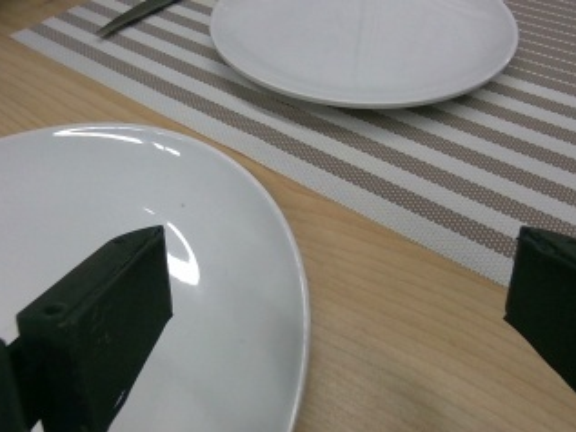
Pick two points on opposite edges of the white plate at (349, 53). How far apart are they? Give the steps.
True span ≈ 17.2 cm
Edge pixels: (220, 54), (511, 54)
Span in the image = 511 - 220 = 291 px
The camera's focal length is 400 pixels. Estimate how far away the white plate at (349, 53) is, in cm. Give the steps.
Depth = focal length · true span / span in the image = 400 · 17.2 / 291 = 23.6 cm
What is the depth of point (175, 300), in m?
0.15
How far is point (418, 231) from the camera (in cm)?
17.8
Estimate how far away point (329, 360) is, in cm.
14.4
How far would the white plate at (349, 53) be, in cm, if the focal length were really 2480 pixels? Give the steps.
Depth = focal length · true span / span in the image = 2480 · 17.2 / 291 = 146.6 cm
